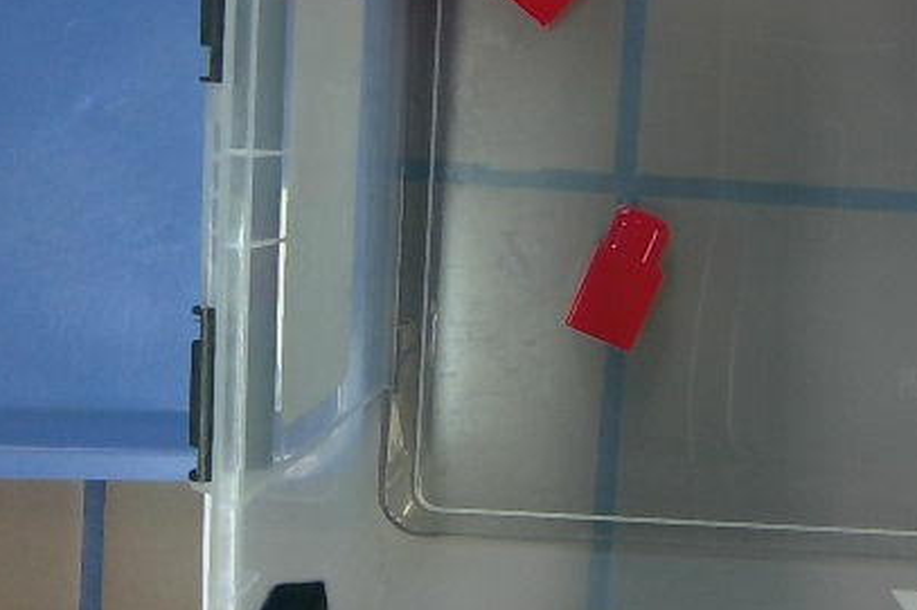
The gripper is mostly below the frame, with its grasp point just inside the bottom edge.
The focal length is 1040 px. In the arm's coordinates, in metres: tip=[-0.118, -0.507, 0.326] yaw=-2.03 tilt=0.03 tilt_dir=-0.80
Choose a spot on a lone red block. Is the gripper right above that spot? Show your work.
Lone red block: pixel (622, 280)
Going straight down, the gripper lands at: (583, 307)
Offset right in the image ≈ 0.017 m
Offset up in the image ≈ 0.011 m
Image right, in the arm's axes = (cos(yaw), sin(yaw)) = (cos(-2.03), sin(-2.03)) = (-0.443, -0.896)
Image up, in the arm's axes = (-sin(yaw), cos(yaw)) = (0.896, -0.443)
Move = offset right × image right + offset up × image up = 0.017 × (-0.443, -0.896) + 0.011 × (0.896, -0.443) = (0.002, -0.020) m
New position = tip + move = (-0.118, -0.507) + (0.002, -0.020) = (-0.116, -0.527) m
Distance to move = √(0.002² + (-0.020)²) = 0.02010 m
Lined up (within 0.02 m)? 0.02010 ≥ 0.02, so no
